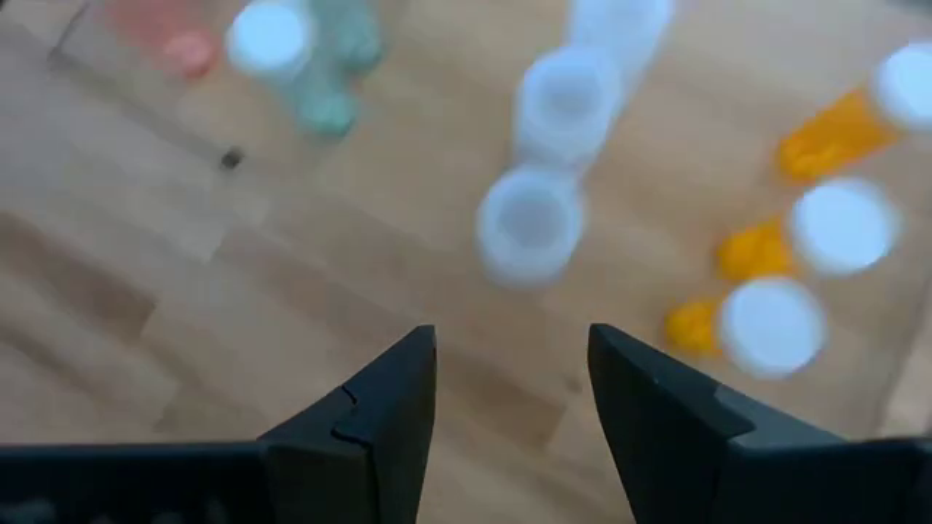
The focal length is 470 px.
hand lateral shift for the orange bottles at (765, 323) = 68 mm right
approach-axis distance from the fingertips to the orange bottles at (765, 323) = 18 mm
